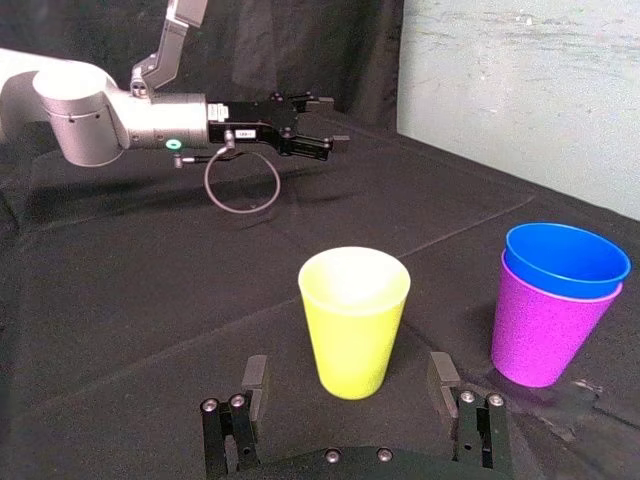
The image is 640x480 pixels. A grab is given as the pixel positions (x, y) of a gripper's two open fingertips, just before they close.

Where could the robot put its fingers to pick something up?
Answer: [[283, 312], [423, 318]]

